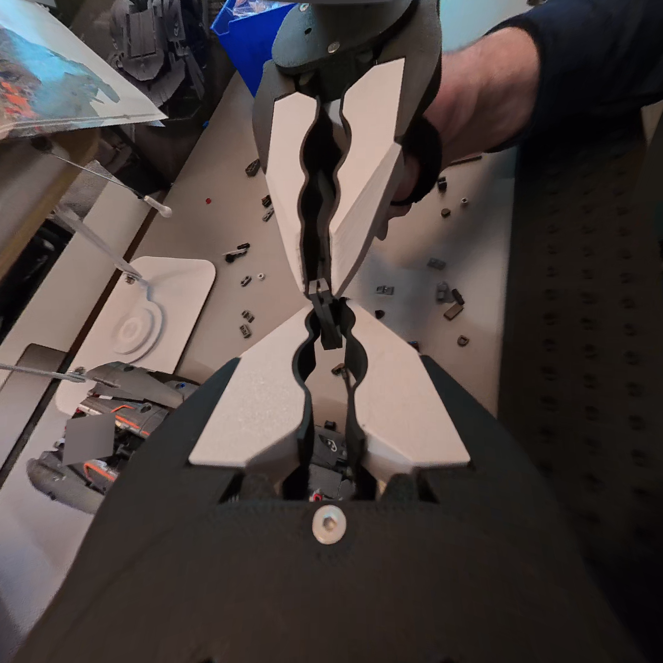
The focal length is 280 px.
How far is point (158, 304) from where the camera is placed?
363 millimetres

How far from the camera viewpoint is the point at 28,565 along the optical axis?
279 mm

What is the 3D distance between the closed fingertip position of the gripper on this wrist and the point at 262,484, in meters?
0.106

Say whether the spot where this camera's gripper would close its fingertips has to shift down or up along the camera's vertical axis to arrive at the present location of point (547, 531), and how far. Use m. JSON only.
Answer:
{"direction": "down", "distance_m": 0.053}

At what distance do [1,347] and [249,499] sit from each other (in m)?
0.620

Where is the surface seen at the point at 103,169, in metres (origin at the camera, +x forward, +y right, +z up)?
(0.428, -0.350, 0.250)

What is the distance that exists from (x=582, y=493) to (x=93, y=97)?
0.473m

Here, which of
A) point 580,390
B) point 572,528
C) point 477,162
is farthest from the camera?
point 477,162

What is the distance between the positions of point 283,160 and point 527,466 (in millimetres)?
144

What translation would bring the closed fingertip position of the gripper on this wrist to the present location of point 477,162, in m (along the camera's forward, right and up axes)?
(0.158, 0.162, 0.172)

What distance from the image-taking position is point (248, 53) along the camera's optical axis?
42.7 cm

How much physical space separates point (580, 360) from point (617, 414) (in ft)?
0.126

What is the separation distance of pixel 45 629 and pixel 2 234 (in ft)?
0.911

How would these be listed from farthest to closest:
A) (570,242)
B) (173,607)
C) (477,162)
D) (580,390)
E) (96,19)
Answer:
(96,19)
(477,162)
(570,242)
(580,390)
(173,607)

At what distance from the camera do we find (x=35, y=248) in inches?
39.72

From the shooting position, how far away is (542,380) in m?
0.200

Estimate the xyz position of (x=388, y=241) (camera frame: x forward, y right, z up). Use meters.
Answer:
(0.306, 0.062, 0.099)

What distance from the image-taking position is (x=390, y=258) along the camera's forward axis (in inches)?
11.68

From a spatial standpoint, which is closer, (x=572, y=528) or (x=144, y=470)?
(x=144, y=470)

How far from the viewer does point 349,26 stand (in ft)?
0.411

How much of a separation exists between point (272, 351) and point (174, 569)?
0.202 feet

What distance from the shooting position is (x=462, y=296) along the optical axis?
0.259 meters

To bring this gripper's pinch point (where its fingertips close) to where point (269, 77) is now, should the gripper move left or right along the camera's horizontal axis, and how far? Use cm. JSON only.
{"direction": "left", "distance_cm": 3.2}

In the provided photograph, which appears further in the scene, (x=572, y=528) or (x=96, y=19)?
(x=96, y=19)

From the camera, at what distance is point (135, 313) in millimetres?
357

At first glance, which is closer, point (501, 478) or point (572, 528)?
point (501, 478)

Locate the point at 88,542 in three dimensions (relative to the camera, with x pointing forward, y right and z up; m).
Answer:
(0.050, -0.044, -0.038)
